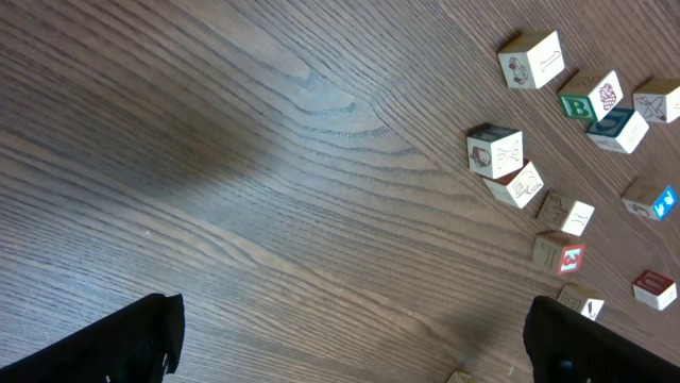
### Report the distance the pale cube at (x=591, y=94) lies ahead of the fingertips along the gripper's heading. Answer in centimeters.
21.9 centimeters

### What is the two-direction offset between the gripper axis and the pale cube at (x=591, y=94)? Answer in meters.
right by 0.206 meters, up by 0.021 meters

